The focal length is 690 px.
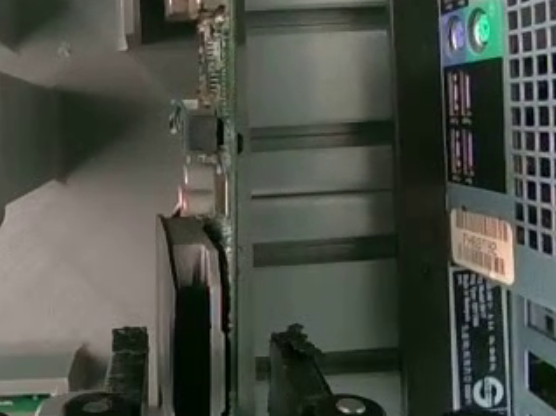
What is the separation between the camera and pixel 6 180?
0.103m

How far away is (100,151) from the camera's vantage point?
223 millimetres

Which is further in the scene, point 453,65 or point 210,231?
point 453,65

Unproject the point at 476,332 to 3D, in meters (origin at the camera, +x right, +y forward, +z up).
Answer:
(0.063, 0.237, -0.039)

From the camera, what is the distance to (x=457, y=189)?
0.727 feet

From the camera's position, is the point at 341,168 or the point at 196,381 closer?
the point at 196,381

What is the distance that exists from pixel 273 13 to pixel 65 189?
3.64 inches

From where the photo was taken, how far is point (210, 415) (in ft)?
0.523

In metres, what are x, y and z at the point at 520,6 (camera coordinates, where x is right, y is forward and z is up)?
(0.060, 0.177, 0.051)

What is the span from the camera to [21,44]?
0.701 feet

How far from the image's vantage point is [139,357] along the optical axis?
0.133 m

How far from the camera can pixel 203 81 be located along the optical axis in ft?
0.536

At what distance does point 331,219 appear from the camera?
9.62 inches

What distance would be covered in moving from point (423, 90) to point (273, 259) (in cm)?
7.5

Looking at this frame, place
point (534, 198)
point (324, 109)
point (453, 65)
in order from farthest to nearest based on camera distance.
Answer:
point (324, 109), point (453, 65), point (534, 198)

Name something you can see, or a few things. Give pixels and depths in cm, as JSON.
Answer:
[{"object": "card", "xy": [198, 415], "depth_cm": 15.9}]

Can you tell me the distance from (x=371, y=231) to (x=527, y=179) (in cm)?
7.3

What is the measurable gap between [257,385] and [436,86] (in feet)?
0.383
